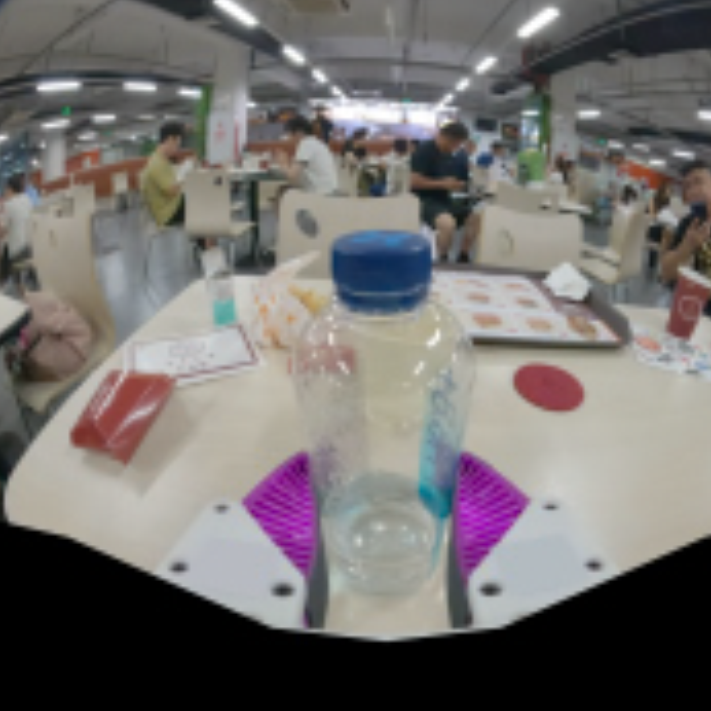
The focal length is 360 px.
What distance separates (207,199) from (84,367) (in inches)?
58.95

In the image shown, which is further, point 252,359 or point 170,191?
point 170,191

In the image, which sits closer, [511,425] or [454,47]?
[511,425]

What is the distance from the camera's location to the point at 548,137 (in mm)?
4815

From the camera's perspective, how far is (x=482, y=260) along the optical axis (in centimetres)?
76.1

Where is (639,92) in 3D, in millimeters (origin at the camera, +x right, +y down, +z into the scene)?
(4633, -4222, 3150)

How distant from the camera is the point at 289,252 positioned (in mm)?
836

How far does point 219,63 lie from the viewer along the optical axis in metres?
4.549

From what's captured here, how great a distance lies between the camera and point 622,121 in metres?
4.483

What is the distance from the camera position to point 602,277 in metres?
1.704

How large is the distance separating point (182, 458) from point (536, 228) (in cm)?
86.2

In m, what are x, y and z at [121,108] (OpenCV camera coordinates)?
(-4.762, -4.481, 4.452)

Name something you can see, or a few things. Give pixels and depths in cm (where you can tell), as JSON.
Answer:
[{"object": "round white table", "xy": [626, 454], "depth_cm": 27.2}, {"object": "red cup", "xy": [684, 302], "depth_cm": 43.8}, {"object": "clear plastic water bottle", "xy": [384, 371]}, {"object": "clear cup", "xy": [223, 297]}, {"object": "red packet", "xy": [121, 413], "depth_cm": 27.6}, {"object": "red round coaster", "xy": [548, 384], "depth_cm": 37.8}]

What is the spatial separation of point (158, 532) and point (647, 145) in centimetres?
867.1

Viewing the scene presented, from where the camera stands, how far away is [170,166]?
2.103 meters

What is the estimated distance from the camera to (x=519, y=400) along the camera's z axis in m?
0.355

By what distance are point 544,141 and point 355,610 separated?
7.019 metres

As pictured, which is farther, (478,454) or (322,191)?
(322,191)
